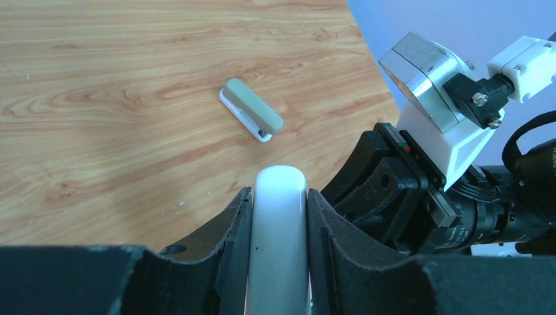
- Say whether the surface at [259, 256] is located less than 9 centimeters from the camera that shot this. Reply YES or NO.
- NO
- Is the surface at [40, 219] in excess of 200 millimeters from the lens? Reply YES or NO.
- YES
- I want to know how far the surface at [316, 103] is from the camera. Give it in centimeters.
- 55.5 centimeters
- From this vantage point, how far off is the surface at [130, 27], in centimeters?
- 39.1 centimeters
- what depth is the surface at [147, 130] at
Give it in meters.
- 0.366 meters
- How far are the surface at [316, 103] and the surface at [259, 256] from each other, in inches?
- 18.3 inches
